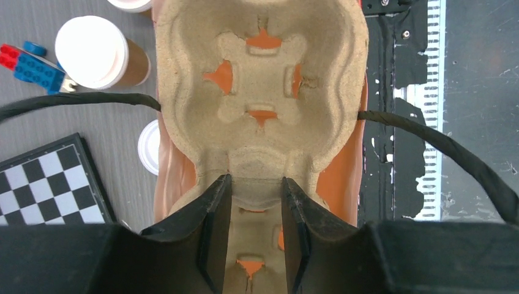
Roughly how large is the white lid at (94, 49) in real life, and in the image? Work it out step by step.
True size ≈ 8.6 cm
Edges: (69, 75), (116, 27)
Apparent size = √((116 − 69)² + (75 − 27)²) = 67 px
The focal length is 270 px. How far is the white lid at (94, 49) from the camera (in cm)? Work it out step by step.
Distance from the camera = focal length × true size ÷ apparent size = 270 × 8.6 ÷ 67 = 34.7 cm
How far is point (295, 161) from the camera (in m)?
0.148
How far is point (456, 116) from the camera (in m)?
0.374
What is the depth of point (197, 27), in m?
0.143
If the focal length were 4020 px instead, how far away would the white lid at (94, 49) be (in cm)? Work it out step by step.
Distance from the camera = focal length × true size ÷ apparent size = 4020 × 8.6 ÷ 67 = 516.0 cm
